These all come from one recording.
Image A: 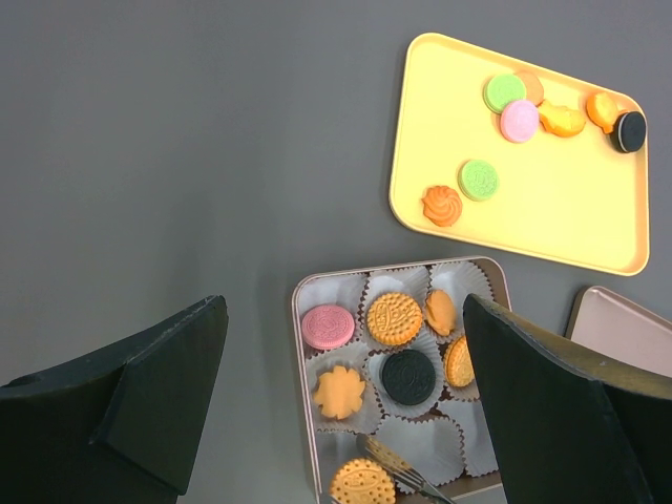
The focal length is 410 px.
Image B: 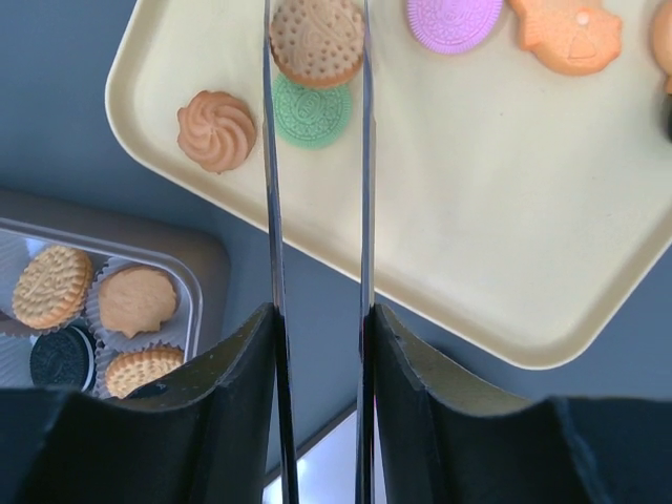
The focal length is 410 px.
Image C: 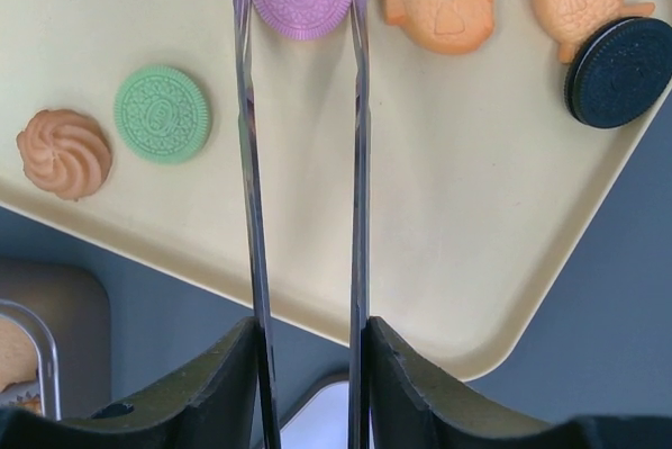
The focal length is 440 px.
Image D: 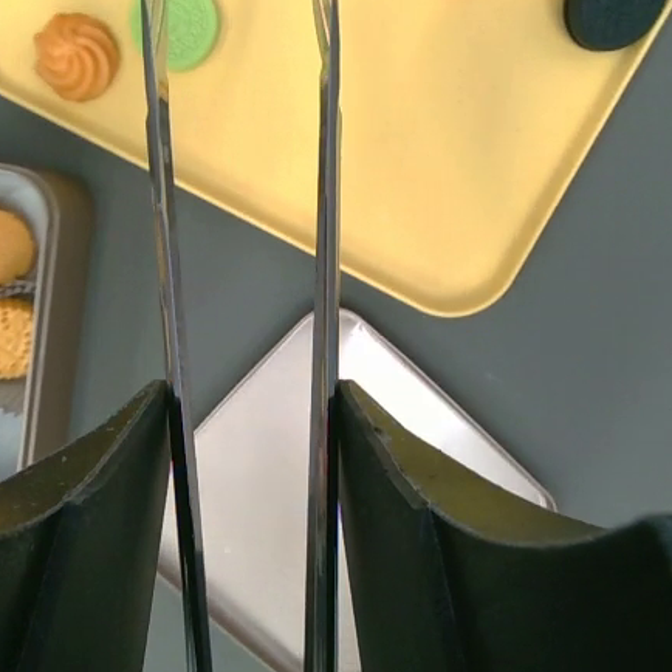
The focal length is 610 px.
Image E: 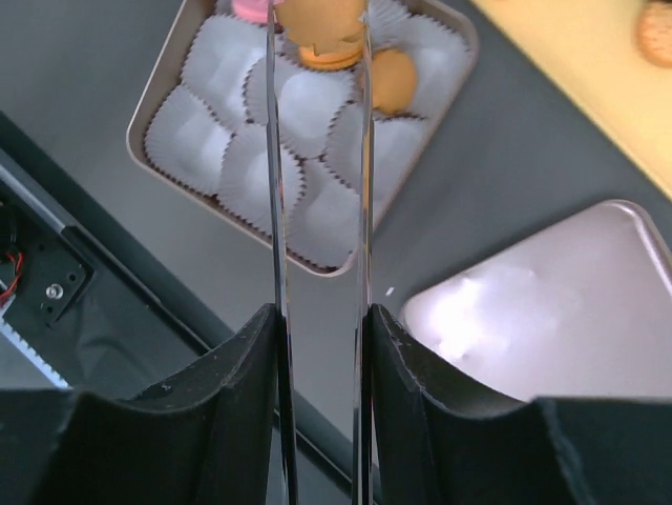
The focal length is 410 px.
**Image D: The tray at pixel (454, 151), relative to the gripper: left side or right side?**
right

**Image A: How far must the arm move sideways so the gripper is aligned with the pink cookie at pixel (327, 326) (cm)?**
left 1.3 centimeters

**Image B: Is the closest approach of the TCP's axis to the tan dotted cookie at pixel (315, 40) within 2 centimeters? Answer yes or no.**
no

